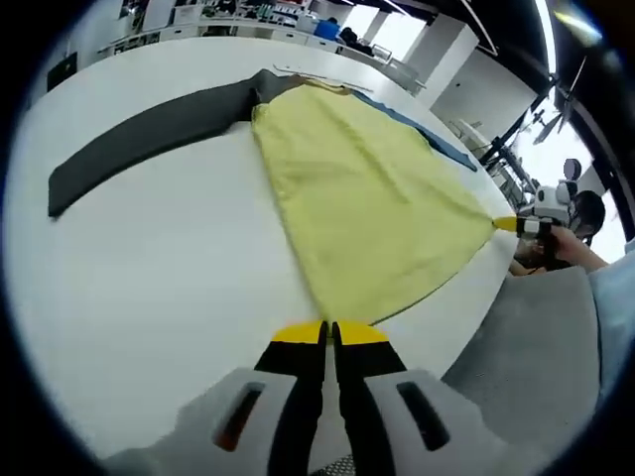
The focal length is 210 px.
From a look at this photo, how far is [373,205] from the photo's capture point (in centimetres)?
20.5

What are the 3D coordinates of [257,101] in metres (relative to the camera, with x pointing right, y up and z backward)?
(-0.095, 0.177, -0.231)

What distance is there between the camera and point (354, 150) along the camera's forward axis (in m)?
0.25

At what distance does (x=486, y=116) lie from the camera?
302.0 cm

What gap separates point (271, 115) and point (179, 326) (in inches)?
9.59

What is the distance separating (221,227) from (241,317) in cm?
6.4

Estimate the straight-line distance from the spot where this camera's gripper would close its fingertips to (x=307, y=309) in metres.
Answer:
0.01

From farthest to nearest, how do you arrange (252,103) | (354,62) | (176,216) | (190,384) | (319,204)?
1. (354,62)
2. (252,103)
3. (319,204)
4. (176,216)
5. (190,384)

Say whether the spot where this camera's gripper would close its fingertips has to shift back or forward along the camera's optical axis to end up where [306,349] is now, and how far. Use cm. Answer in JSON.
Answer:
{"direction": "back", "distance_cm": 4.3}

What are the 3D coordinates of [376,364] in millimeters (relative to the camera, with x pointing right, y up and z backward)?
(19, -52, -69)

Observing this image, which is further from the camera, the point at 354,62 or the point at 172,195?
the point at 354,62

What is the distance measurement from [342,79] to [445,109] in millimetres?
4912

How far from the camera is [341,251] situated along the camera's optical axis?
16.2 cm

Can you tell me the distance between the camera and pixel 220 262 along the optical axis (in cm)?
12.2

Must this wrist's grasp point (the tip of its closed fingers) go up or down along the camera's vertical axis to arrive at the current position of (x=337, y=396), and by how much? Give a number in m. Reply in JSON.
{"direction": "down", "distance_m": 0.052}

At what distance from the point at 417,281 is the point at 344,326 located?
105 millimetres

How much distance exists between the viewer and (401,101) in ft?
1.92

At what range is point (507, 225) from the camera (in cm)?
27.9

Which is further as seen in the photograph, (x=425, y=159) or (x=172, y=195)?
(x=425, y=159)

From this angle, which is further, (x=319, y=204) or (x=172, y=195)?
(x=319, y=204)

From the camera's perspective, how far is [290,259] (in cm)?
14.3

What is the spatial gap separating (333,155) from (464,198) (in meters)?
0.26

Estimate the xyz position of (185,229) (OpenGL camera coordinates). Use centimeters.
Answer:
(-9.9, 0.2, -12.1)

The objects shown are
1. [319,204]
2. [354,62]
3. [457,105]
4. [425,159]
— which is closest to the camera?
[319,204]

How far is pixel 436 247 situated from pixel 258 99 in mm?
294

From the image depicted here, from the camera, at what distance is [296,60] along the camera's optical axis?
1.482 feet

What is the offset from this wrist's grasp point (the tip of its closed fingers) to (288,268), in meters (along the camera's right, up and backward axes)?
(-0.024, 0.027, -0.015)
